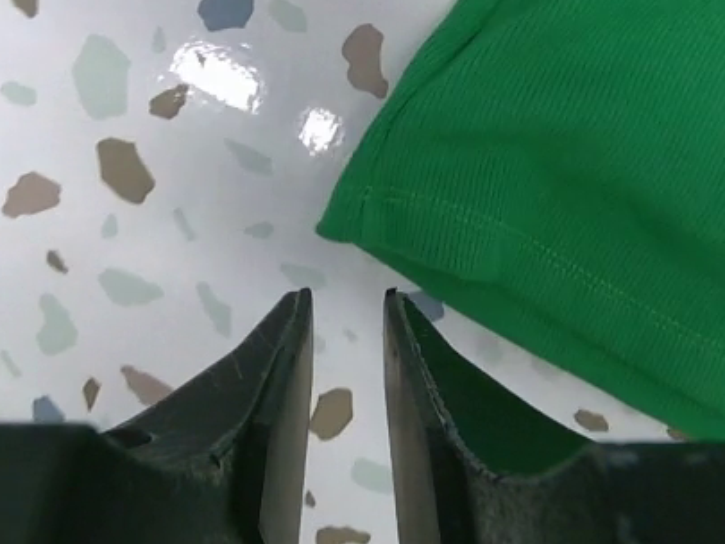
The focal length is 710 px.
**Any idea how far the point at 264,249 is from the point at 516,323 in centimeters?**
7.6

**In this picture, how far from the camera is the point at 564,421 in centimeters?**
21.1

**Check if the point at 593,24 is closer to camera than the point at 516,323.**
yes

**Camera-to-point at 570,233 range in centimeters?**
18.8

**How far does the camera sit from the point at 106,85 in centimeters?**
19.9

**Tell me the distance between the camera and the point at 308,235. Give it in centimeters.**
20.5

